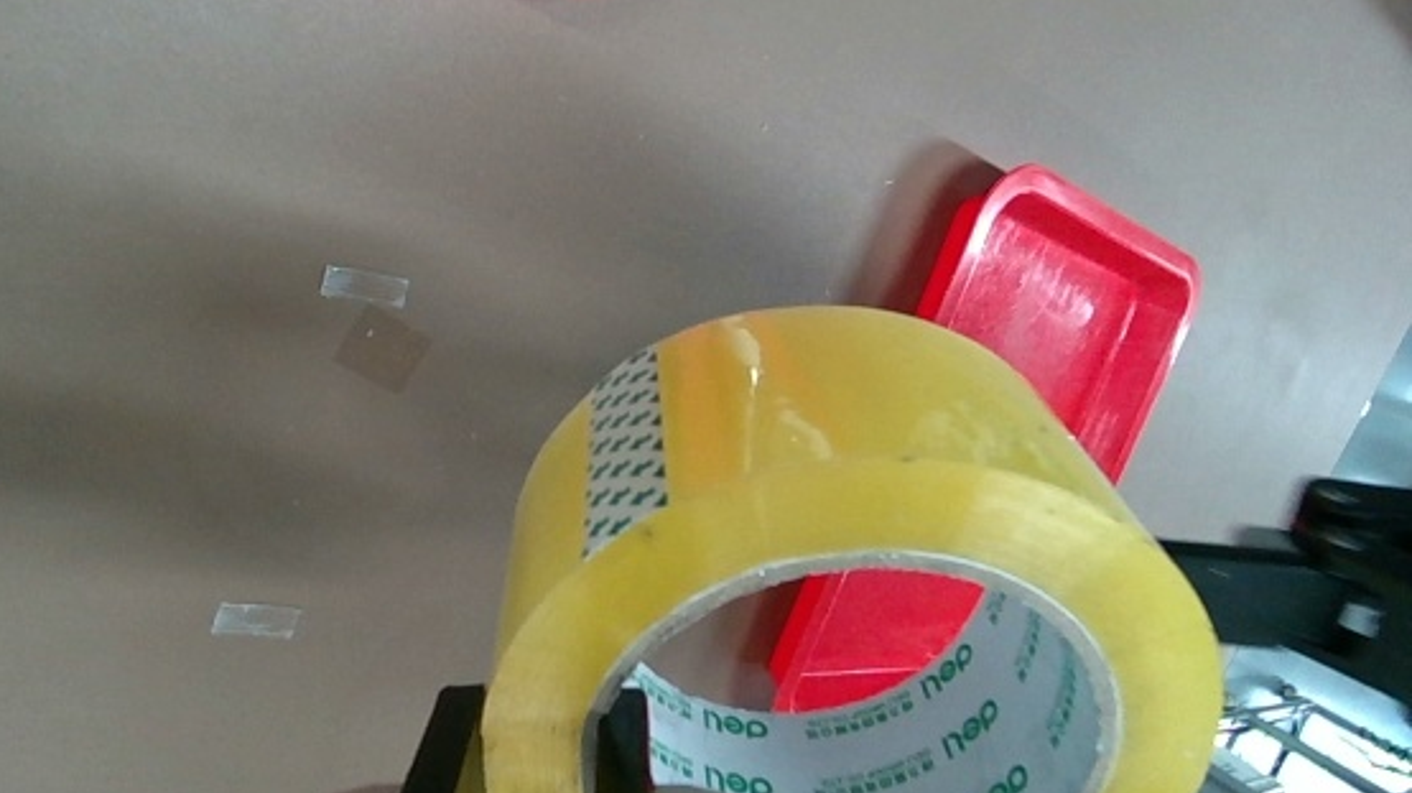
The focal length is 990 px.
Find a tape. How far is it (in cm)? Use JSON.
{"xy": [763, 450], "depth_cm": 12.6}
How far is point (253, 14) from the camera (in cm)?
29.7
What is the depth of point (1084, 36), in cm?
52.7
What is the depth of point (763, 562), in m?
0.128
